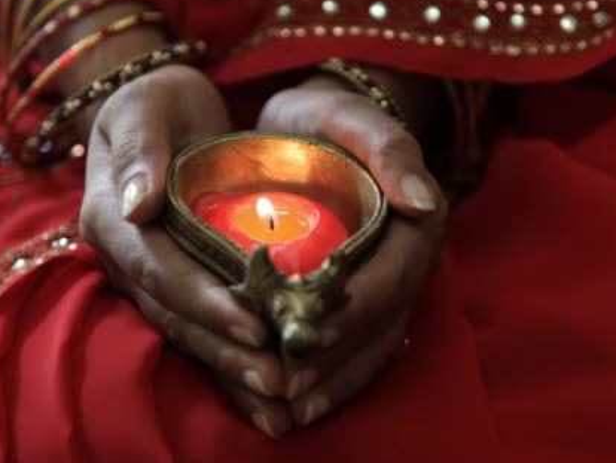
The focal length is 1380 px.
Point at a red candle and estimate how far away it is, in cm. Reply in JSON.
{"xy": [276, 227], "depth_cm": 42.6}
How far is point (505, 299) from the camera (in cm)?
49.2
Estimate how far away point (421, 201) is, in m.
0.44
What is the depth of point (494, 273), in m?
0.51
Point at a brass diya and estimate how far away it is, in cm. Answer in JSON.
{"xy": [286, 176], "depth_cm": 46.2}
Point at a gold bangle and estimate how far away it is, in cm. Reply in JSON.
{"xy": [78, 54], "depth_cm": 53.0}
